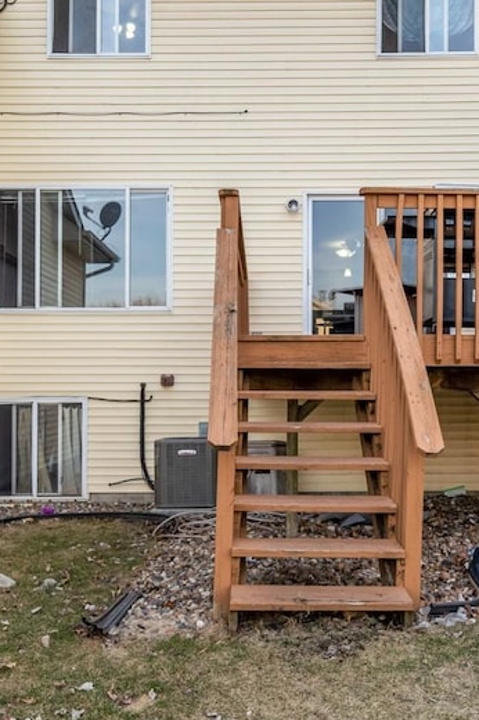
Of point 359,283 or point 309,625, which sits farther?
point 359,283

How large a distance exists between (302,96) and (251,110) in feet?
1.66

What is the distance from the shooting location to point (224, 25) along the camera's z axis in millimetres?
7059

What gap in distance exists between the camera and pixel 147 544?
18.7 feet

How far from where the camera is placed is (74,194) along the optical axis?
7.12m

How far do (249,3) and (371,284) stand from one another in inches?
146

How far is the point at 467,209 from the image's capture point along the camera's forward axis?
5294 mm

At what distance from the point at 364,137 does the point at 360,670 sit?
5.10 m

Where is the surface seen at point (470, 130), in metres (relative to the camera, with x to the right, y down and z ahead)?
(2.17, -2.17, 7.14)

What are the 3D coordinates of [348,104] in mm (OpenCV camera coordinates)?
(1033, -2433, 7120)

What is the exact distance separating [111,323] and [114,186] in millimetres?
1301

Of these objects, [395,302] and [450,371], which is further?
[450,371]

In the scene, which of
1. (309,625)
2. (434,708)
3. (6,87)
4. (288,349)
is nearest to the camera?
(434,708)

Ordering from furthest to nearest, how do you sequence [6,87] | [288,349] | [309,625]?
[6,87] → [288,349] → [309,625]

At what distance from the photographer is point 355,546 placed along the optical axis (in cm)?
380

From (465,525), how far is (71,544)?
2929 mm

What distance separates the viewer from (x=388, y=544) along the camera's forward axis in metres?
3.84

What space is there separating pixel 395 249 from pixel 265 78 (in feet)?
9.48

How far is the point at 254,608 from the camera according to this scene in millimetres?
3636

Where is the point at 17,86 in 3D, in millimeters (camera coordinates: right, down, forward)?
(-2134, -2628, 7054)

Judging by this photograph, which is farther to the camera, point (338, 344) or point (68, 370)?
point (68, 370)

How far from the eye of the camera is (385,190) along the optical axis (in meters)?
4.89

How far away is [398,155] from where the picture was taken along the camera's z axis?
7126 mm
